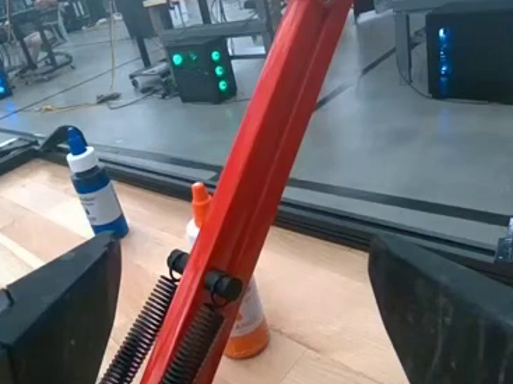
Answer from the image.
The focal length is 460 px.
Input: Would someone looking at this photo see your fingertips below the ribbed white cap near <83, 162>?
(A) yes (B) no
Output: A
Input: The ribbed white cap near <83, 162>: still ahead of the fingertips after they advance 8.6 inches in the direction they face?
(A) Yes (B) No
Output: A
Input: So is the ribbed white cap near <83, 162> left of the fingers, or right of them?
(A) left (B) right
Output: A
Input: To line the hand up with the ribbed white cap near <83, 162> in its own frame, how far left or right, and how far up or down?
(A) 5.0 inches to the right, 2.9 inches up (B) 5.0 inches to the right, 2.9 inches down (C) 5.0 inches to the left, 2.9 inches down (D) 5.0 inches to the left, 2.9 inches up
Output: C
